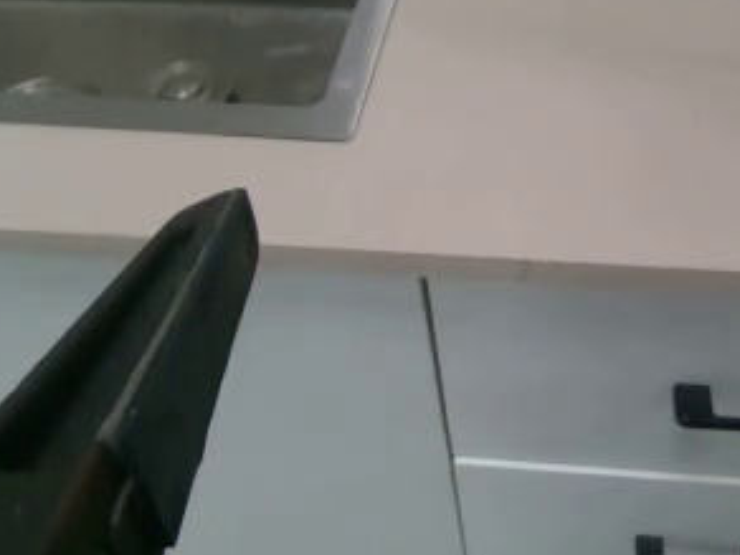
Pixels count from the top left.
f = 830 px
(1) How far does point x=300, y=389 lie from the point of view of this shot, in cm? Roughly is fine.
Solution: about 49 centimeters
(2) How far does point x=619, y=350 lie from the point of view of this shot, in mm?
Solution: about 401 millimeters
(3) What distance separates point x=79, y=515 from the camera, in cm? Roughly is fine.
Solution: about 8 centimeters
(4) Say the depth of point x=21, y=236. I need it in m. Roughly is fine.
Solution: about 0.40 meters
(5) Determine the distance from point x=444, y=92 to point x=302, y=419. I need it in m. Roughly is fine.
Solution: about 0.22 meters
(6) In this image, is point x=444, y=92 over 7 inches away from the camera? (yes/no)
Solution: yes
